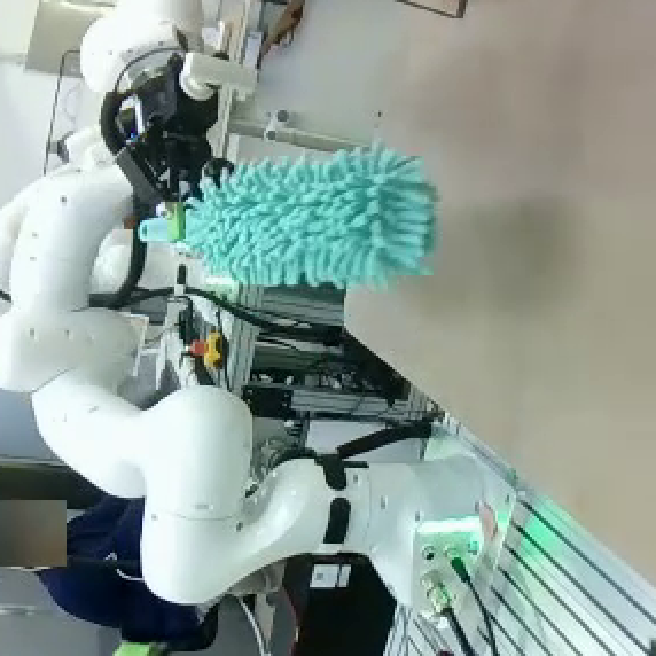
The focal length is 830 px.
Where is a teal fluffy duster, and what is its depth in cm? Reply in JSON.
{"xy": [347, 221], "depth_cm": 59.0}
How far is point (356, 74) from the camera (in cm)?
388.7
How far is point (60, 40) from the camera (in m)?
4.07
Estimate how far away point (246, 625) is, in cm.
384.1
